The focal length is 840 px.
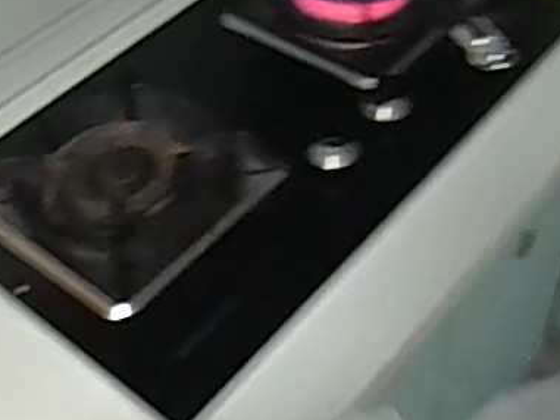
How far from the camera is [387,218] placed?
0.844 m

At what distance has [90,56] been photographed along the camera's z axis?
41.87 inches

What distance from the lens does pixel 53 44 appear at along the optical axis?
102.5cm

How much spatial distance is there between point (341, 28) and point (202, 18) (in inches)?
7.34

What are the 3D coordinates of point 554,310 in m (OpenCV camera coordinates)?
(0.477, 0.175, 1.458)

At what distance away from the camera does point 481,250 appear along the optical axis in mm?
836

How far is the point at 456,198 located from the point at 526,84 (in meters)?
0.186

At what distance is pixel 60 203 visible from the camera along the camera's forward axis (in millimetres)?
846

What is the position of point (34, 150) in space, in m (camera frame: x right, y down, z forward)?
(-0.261, -0.063, 0.891)

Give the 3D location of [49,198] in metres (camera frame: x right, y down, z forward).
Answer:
(-0.234, -0.011, 0.849)

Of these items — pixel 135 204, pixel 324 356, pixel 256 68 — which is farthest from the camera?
pixel 256 68

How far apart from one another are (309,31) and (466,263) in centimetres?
35.4

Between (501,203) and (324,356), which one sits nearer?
(324,356)

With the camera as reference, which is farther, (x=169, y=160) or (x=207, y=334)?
(x=169, y=160)

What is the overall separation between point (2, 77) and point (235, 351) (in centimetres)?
47.8

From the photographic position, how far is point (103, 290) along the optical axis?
79.2cm

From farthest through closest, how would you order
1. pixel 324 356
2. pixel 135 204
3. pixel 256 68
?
pixel 256 68
pixel 135 204
pixel 324 356

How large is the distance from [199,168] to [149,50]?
24.6 centimetres

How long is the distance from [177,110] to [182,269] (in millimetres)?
183

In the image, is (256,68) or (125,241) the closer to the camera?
(125,241)

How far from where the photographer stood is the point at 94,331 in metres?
0.776

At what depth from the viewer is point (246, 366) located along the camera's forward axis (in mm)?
732

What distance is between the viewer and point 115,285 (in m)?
0.790
